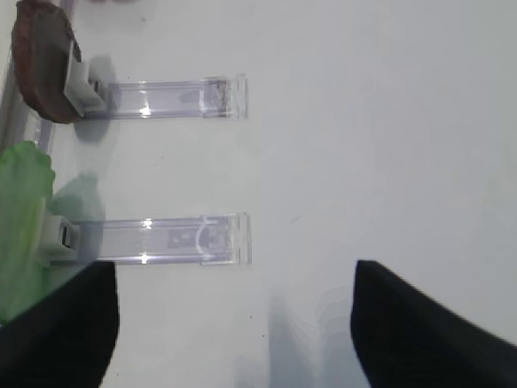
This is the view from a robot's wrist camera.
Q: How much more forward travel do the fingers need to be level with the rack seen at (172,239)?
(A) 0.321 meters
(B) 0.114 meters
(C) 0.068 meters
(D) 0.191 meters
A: (D)
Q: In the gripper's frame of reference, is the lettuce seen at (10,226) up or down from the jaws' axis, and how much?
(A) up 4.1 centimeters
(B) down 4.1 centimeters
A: (B)
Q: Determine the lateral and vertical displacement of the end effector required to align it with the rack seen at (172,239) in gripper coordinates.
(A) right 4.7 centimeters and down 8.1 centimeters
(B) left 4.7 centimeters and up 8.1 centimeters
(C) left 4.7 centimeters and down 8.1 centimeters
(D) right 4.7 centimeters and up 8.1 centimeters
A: (C)
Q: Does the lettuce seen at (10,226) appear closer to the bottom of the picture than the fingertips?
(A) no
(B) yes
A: (A)
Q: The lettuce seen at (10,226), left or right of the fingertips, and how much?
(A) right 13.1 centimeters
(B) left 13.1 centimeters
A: (B)
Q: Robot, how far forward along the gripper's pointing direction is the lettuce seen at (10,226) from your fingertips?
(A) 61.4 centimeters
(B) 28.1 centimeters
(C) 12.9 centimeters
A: (C)
